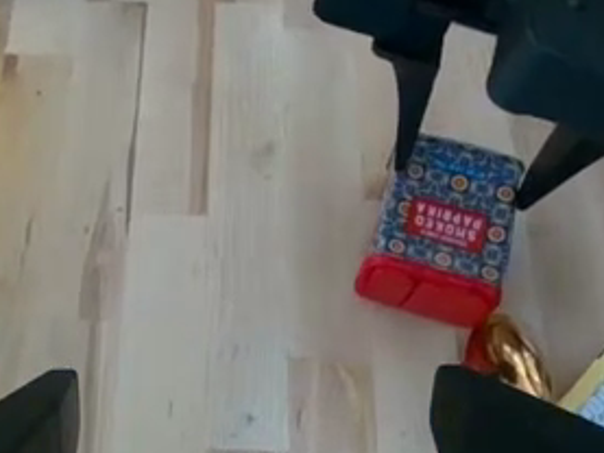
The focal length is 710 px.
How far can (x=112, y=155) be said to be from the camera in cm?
40.5

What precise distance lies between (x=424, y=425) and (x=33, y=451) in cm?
30.2

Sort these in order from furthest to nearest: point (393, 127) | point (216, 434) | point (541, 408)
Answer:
point (393, 127), point (216, 434), point (541, 408)

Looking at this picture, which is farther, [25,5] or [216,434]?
[25,5]

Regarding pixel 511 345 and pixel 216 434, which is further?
pixel 511 345

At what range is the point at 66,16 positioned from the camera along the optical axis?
44.6 centimetres

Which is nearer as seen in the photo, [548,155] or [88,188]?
[548,155]

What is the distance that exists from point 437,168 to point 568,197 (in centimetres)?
9.8

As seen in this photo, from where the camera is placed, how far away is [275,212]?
40.1 cm

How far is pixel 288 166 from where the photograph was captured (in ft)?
1.362

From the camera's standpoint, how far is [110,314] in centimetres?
36.2

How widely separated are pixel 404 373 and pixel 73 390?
28.8 centimetres

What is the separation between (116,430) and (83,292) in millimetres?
76

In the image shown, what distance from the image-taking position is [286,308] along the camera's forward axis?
0.376m

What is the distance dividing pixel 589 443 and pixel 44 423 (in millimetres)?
63

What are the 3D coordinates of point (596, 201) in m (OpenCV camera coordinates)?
(0.163, -0.013, 0.428)

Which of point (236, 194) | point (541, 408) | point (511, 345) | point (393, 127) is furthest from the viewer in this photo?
point (393, 127)

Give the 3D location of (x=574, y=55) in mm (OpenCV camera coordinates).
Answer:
(86, -55, 248)

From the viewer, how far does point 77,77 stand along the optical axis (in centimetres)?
42.7

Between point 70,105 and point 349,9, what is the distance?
0.197 meters

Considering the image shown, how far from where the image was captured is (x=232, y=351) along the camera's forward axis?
361mm

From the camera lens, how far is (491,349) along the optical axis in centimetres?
36.9

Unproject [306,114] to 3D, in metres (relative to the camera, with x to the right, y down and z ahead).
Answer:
(0.001, -0.067, 0.433)
